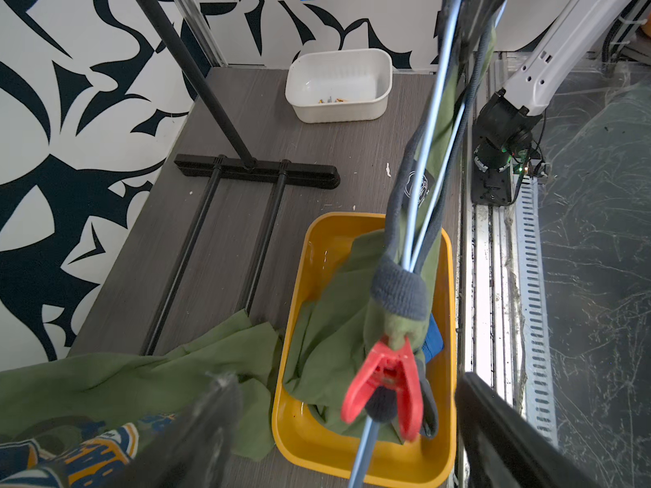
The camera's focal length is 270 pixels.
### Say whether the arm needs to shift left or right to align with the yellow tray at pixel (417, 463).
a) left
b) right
b) right

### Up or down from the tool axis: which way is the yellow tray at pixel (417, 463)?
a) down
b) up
a) down

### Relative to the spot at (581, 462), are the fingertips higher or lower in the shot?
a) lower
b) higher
b) higher

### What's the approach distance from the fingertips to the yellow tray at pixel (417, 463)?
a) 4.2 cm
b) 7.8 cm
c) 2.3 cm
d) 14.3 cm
d) 14.3 cm

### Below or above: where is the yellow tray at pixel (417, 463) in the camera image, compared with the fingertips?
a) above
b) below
b) below

